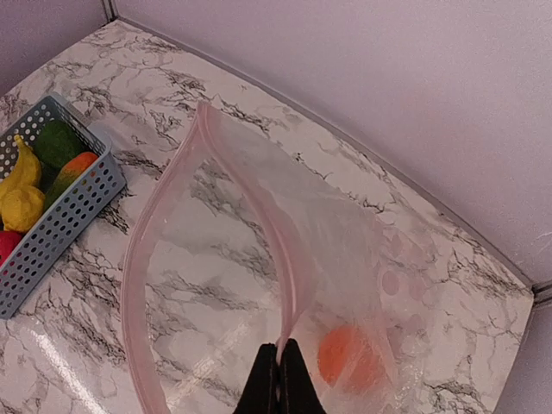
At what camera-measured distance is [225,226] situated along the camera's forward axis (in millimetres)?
370

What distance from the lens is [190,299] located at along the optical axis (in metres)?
0.324

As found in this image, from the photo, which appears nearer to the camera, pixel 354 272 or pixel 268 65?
pixel 354 272

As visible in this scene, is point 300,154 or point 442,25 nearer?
point 442,25

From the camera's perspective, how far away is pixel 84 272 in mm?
323

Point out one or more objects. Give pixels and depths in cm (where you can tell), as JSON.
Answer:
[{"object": "zip-top bag", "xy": [198, 285], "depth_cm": 33.3}, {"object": "zipper", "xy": [285, 259]}]

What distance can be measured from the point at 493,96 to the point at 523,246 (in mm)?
250

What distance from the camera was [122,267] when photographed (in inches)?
13.06

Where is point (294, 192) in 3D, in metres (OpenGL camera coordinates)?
(0.035, 0.016, -0.400)

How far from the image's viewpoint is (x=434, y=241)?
378 millimetres

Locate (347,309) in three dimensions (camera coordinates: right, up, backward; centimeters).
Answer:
(9.2, -12.3, -32.8)

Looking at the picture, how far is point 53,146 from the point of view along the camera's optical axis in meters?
0.341

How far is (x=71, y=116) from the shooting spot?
1.150 feet

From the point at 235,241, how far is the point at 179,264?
0.074 metres

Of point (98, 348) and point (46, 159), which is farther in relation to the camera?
point (46, 159)

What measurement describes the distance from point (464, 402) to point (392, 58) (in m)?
0.462

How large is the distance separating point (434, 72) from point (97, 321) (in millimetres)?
507

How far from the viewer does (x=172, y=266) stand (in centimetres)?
34.1
